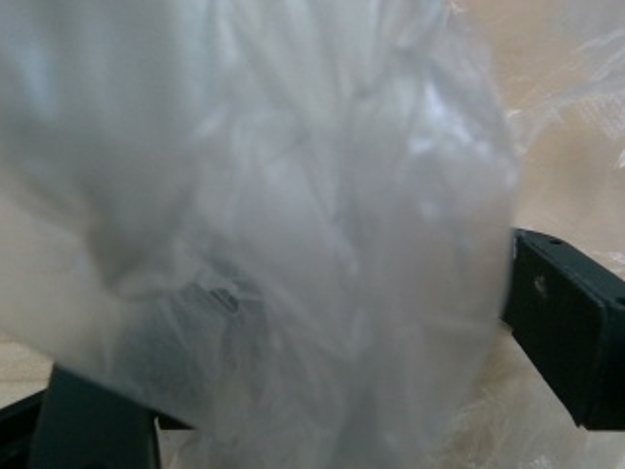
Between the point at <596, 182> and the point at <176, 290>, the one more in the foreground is the point at <176, 290>.
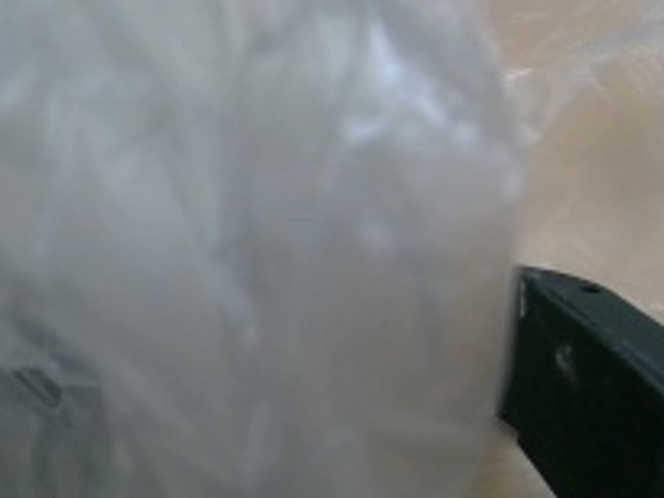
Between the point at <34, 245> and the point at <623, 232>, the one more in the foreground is the point at <34, 245>.
